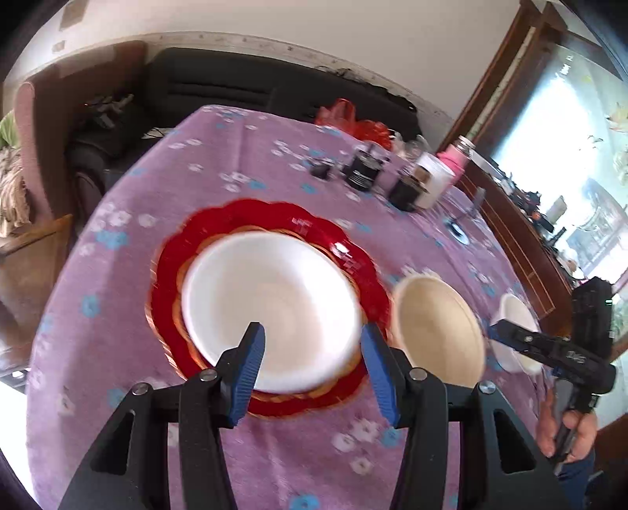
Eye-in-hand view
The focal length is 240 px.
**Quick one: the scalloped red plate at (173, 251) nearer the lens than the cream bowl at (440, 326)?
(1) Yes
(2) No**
1

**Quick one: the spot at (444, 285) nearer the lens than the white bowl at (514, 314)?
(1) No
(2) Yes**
2

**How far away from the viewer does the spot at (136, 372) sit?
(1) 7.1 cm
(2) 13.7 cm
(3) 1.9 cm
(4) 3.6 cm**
2

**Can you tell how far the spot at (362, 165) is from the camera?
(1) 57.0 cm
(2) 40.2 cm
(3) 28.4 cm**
2

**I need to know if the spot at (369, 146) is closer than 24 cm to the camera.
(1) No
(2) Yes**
1

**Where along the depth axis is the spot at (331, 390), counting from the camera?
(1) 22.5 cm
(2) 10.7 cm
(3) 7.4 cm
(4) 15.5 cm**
4

